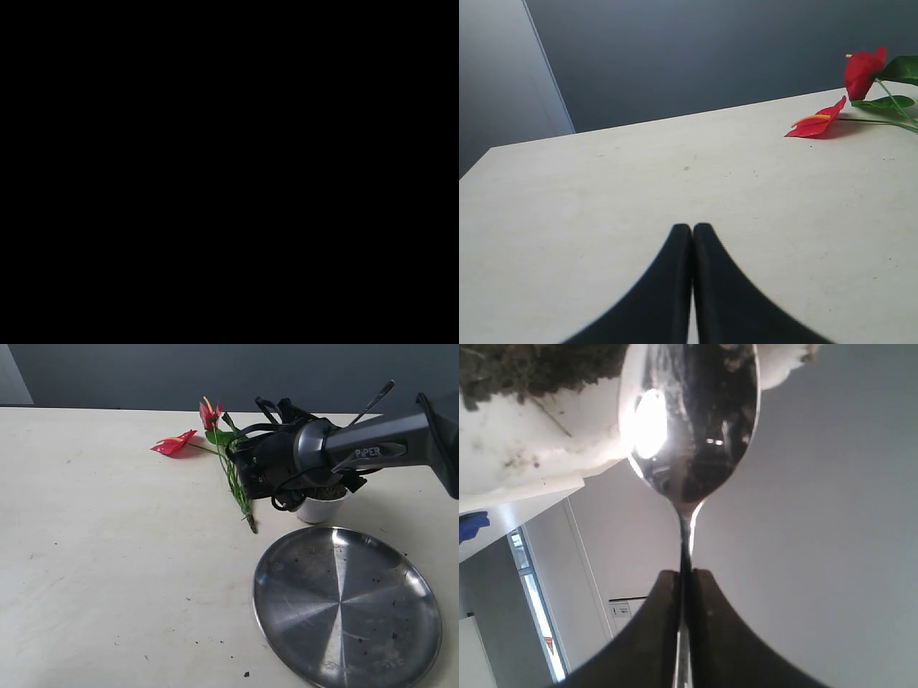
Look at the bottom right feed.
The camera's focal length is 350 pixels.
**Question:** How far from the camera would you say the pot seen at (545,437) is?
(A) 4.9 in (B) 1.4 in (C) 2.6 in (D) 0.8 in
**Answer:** (A)

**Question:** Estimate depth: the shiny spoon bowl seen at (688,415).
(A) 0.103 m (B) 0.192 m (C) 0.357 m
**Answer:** (A)

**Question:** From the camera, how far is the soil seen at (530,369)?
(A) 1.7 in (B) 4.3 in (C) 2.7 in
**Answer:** (B)

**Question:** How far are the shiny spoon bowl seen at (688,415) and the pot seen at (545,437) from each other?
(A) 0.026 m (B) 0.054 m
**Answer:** (B)

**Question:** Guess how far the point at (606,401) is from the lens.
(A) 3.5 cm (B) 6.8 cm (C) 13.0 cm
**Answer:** (C)

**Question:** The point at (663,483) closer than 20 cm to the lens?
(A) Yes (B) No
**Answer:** (A)

